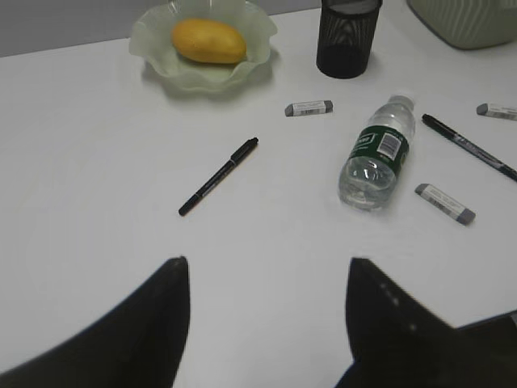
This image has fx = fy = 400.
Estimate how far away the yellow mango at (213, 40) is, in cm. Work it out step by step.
Actual span: about 11.3 cm
Opposite edges: (171, 38), (245, 43)
Apparent span = sqrt((245 - 171)^2 + (43 - 38)^2) = 74 px
Distance = focal length * actual span / apparent span = 400 * 11.3 / 74 = 61.1 cm
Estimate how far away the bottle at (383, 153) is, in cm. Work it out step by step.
Actual span: about 5.5 cm
Opposite edges: (357, 140), (402, 163)
Apparent span = sqrt((402 - 357)^2 + (163 - 140)^2) = 51 px
Distance = focal length * actual span / apparent span = 400 * 5.5 / 51 = 43.1 cm
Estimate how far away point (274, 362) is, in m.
0.35
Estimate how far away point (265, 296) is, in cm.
38.9
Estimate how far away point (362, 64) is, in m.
0.59
